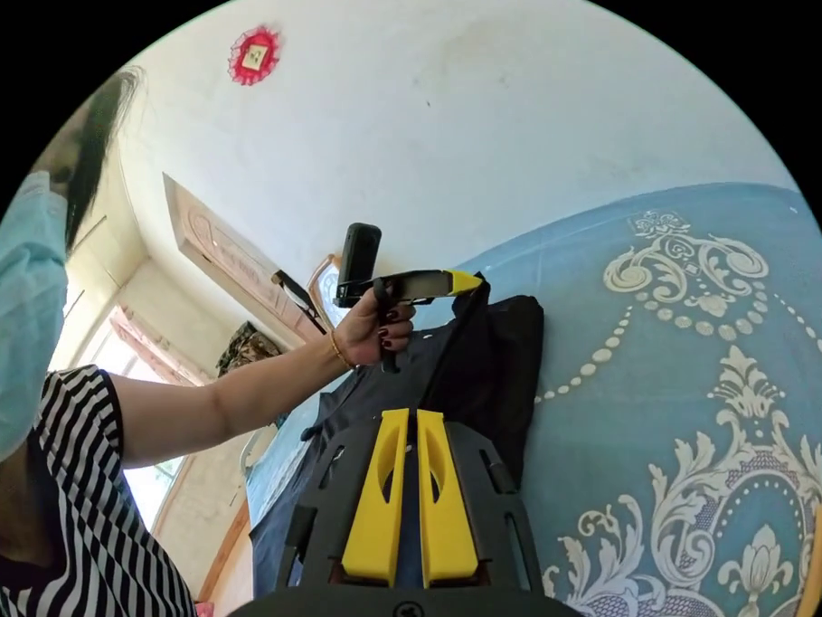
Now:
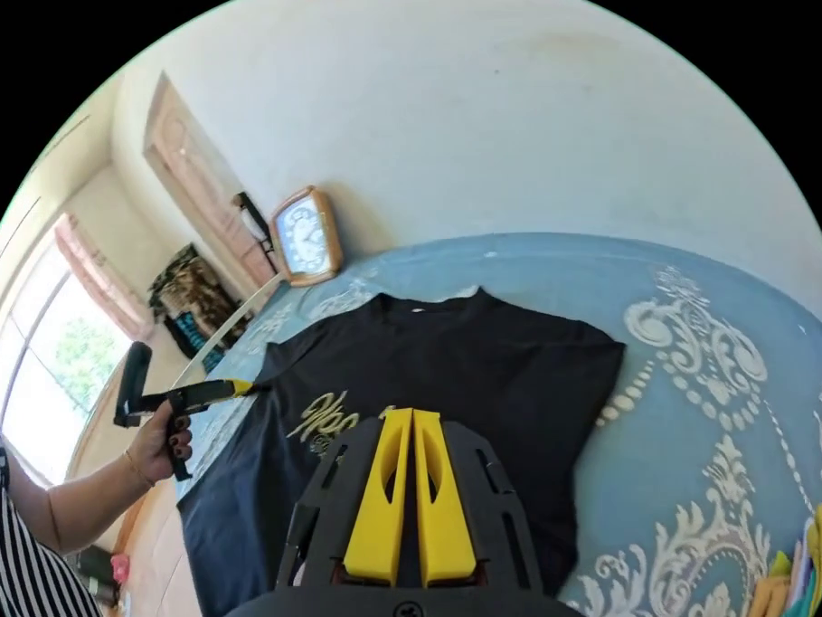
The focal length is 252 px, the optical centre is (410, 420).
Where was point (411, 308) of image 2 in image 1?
[423, 336]
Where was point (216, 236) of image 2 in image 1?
[268, 312]
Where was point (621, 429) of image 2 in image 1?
[600, 381]
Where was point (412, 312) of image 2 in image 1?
[424, 339]
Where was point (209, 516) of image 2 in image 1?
[273, 536]
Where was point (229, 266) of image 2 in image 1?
[286, 337]
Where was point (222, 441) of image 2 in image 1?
[287, 478]
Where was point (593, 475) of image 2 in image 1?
[571, 432]
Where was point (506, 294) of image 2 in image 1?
[498, 298]
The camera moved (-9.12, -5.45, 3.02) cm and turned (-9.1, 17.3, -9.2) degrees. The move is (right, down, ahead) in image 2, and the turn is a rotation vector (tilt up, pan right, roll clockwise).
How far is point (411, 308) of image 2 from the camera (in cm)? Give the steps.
In image 1: (423, 336)
Lens distortion: small
Without the rotation = (423, 336) rotated by (9.1, -17.3, 9.2) degrees = (362, 283)
Disparity in x = 362 - 411 = -49 px
Pixels from centre = 362 - 410 = -48 px
Depth = (focal length * move right - pixels from centre * move ahead) / disparity = (252 * (-9.12) - (-48) * 3.02) / (-49) = (-2298.24 - (-144.96)) / (-49) = -2153.28 / (-49) = 43.9 cm
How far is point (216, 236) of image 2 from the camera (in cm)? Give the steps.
In image 1: (268, 312)
Lens distortion: too large to triangulate
Depth by eye ≈ 133.2 cm
